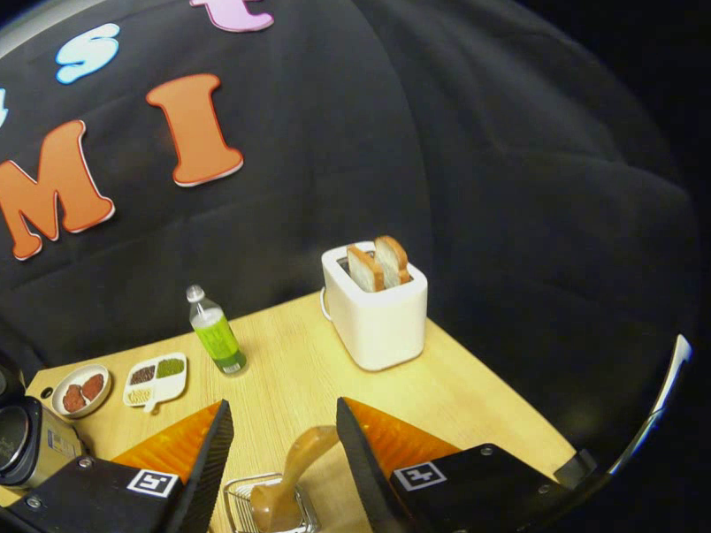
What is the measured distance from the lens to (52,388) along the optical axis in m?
0.36

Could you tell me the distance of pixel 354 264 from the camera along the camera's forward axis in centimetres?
46.0

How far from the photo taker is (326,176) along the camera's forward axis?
0.66 m

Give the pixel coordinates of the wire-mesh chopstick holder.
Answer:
(241, 514)

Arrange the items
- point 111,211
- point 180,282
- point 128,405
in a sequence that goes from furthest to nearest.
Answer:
point 180,282 → point 111,211 → point 128,405

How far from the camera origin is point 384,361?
0.43 metres

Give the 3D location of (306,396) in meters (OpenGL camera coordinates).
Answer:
(-0.068, -0.237, -0.407)

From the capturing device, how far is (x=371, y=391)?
0.41 meters

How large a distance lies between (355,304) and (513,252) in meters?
0.47

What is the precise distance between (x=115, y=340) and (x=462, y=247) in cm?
102.6

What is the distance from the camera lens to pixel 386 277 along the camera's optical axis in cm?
44.6

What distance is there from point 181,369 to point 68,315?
0.43 meters

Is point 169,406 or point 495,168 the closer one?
point 169,406

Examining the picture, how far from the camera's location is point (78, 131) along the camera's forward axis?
0.33 m

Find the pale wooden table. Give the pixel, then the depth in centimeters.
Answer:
[487, 414], 32.8 centimeters

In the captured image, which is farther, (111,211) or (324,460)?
(111,211)

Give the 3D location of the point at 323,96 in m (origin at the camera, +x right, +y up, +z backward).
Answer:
(-0.045, 0.477, -0.585)

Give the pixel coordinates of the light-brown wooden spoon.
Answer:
(292, 475)

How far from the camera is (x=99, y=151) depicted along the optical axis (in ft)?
1.26

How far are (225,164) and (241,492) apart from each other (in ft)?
2.29
